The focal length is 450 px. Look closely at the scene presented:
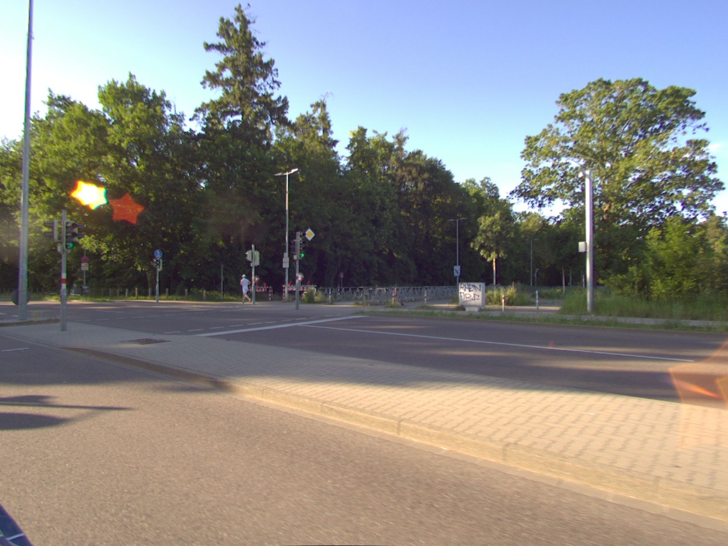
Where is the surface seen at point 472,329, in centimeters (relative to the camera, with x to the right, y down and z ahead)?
(307, 155, 1313)

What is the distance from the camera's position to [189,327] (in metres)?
14.2

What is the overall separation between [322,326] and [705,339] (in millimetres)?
9735

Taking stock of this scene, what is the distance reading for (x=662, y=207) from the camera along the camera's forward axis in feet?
179

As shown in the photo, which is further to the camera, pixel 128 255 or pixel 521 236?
pixel 128 255

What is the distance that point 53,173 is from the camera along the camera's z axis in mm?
34419

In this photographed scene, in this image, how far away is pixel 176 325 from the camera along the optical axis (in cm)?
1511

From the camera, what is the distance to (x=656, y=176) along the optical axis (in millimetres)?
53340

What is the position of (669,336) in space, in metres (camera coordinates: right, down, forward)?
(7.28, 1.47, 11.30)

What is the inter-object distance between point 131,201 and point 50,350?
29.2 metres

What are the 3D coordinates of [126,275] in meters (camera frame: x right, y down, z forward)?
(-20.54, 0.18, 38.09)

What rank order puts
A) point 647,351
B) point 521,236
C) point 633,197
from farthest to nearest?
point 633,197, point 521,236, point 647,351

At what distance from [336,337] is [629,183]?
46709 millimetres

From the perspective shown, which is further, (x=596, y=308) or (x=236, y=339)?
(x=596, y=308)

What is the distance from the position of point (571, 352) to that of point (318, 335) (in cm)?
595

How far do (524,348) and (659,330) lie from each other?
4636 millimetres

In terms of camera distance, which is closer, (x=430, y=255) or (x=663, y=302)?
(x=663, y=302)

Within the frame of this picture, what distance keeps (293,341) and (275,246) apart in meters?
31.0

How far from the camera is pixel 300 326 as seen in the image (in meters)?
14.0

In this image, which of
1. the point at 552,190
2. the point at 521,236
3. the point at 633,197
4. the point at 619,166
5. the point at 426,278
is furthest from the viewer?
the point at 426,278

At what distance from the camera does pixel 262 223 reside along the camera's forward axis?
37155 mm

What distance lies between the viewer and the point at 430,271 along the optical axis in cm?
6902

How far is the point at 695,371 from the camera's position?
7239 mm
